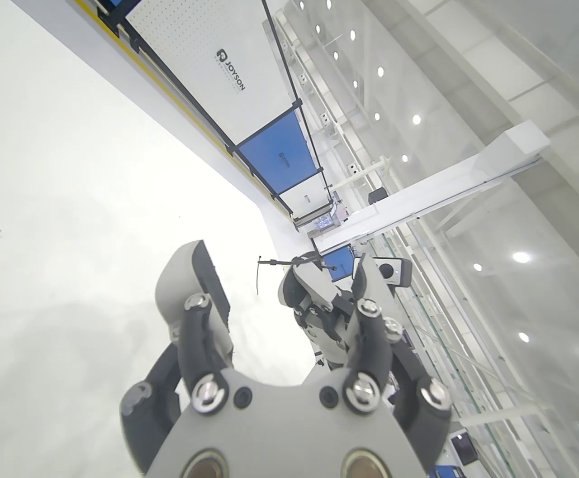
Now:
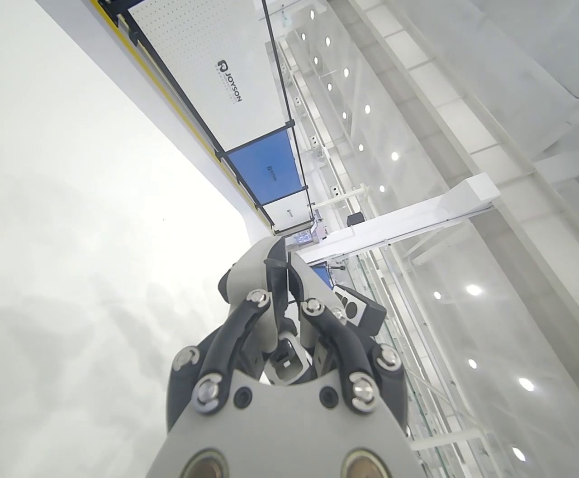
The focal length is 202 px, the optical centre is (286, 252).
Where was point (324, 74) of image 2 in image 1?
[328, 42]
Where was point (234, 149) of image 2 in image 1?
[245, 141]
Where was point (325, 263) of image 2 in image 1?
[348, 246]
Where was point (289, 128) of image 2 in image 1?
[297, 109]
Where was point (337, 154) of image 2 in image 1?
[351, 128]
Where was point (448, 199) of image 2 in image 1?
[484, 158]
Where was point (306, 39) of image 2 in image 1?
[305, 7]
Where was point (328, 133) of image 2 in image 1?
[339, 107]
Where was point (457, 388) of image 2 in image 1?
[507, 363]
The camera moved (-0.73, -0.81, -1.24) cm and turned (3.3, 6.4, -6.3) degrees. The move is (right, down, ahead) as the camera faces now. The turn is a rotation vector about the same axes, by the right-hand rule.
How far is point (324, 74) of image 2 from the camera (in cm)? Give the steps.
Match in image 1: (328, 42)
Lens distortion: small
With the camera's turn undone = (328, 42) rotated by (-3.3, -6.4, 6.3) degrees = (324, 73)
Disparity in y = 73 − 74 = -1 px, too small to triangulate
Depth ≈ 599.9 cm
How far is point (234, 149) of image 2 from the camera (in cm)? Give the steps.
Match in image 1: (245, 141)
Lens distortion: small
With the camera's turn undone = (245, 141) rotated by (-3.3, -6.4, 6.3) degrees = (234, 148)
Disparity in y = 148 − 149 = -1 px, too small to triangulate
Depth ≈ 242.1 cm
